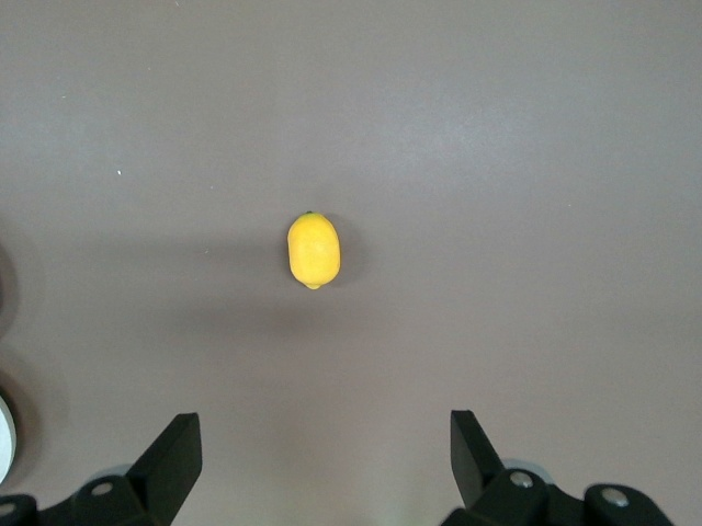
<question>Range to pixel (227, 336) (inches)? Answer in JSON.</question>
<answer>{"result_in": 22.4}</answer>
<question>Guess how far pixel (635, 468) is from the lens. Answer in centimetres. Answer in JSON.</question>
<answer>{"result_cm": 58.7}</answer>
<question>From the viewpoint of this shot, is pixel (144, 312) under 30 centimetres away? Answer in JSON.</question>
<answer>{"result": false}</answer>
